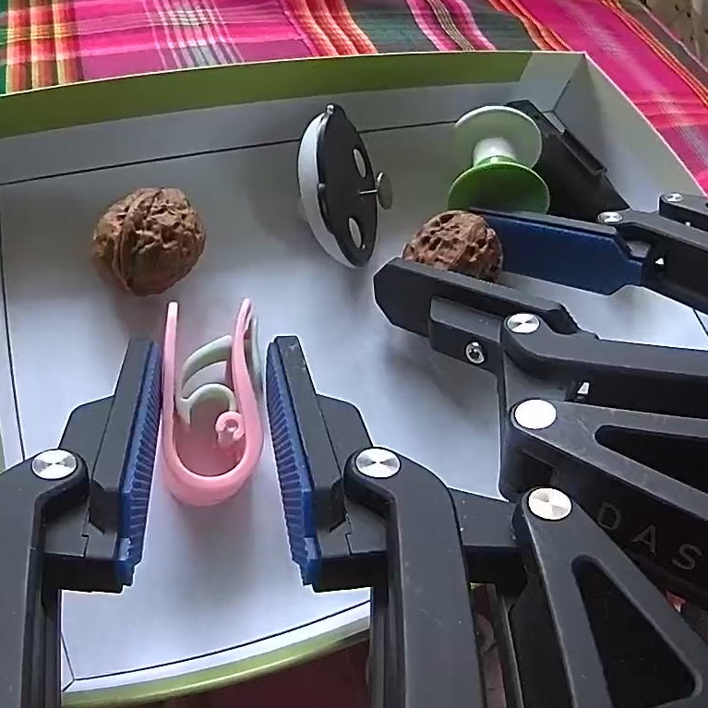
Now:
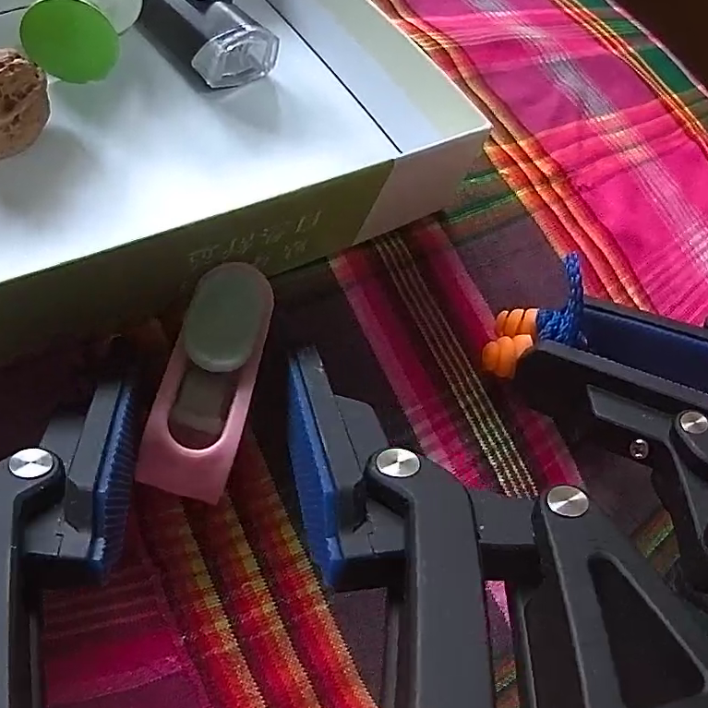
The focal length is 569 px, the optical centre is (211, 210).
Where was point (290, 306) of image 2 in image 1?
hidden
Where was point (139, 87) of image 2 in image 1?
hidden
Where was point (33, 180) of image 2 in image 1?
hidden
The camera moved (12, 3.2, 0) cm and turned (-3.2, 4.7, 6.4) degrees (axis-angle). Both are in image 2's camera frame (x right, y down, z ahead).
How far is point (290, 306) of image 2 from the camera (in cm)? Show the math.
In image 1: hidden, so can't triangulate
Estimated depth ~ 14.0 cm
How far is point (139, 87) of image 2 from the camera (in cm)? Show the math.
In image 1: hidden, so can't triangulate
Estimated depth ~ 18.2 cm
